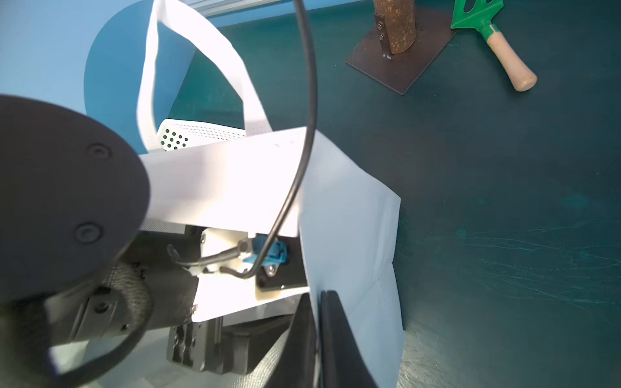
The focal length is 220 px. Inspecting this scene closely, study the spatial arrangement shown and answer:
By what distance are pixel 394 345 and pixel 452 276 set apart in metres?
0.108

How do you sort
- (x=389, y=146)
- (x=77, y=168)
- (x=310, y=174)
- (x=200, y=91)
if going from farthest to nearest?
1. (x=200, y=91)
2. (x=389, y=146)
3. (x=310, y=174)
4. (x=77, y=168)

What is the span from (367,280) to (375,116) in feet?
0.934

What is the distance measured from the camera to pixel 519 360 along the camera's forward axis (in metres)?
0.232

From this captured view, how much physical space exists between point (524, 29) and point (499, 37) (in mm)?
40

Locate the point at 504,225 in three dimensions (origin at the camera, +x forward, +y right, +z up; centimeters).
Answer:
(26.5, 23.8, -4.7)

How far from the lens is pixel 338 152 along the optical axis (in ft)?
0.381

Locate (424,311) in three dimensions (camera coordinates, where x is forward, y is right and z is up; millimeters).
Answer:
(278, 146, -151)

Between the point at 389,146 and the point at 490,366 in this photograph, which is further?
the point at 389,146

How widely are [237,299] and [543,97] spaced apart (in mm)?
416

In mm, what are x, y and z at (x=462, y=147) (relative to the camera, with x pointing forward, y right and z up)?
(307, 215, 48)

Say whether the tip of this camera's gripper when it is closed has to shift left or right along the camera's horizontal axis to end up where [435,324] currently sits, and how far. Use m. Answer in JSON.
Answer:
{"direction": "right", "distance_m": 0.151}

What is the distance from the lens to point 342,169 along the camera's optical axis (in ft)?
0.395

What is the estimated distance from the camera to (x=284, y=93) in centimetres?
48.7

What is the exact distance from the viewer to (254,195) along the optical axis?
0.097 m

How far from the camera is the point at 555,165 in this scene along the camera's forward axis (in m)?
0.260

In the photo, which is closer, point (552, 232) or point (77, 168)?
point (77, 168)

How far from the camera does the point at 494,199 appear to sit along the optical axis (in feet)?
0.906

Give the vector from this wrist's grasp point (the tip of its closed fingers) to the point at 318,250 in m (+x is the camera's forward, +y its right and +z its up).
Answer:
(0.002, -0.001, 0.024)

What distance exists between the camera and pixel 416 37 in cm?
38.1

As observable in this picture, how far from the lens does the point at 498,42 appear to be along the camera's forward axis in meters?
0.310

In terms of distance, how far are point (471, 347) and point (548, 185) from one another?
199 mm

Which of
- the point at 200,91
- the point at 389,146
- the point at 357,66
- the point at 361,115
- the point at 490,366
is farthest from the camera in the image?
the point at 200,91

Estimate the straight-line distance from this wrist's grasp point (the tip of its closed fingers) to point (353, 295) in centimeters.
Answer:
4.8

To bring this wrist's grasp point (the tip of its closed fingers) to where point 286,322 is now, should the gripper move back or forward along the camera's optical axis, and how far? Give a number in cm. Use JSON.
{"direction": "forward", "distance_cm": 7.6}

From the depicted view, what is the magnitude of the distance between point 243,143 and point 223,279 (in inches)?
3.55

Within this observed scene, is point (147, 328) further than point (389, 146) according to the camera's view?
No
